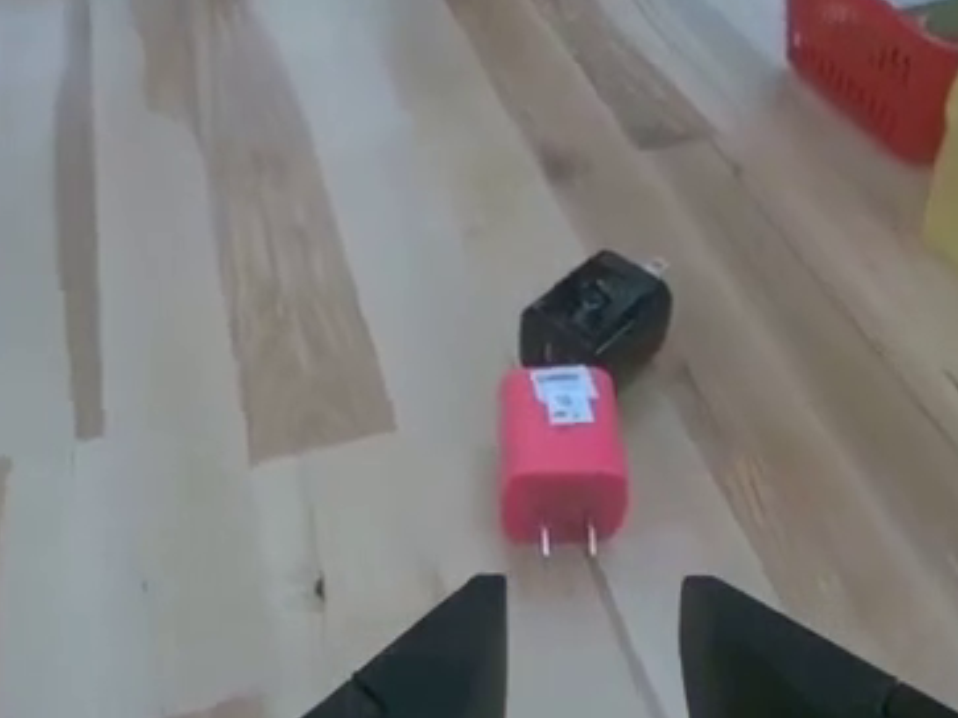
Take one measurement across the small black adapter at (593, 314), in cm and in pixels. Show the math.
Physical size ~ 4.3 cm
Endpoints: (535, 301), (666, 330)
Apparent size = sqrt((666 - 535)**2 + (330 - 301)**2) = 134 px
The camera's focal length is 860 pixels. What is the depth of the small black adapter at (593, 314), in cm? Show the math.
Distance from the camera = focal length * physical size / apparent size = 860 * 4.3 / 134 = 27.6 cm
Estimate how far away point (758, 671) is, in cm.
8.0
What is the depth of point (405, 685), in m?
0.073
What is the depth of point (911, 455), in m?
0.267
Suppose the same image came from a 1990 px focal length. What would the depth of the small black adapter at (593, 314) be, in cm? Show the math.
Distance from the camera = focal length * physical size / apparent size = 1990 * 4.3 / 134 = 63.9 cm
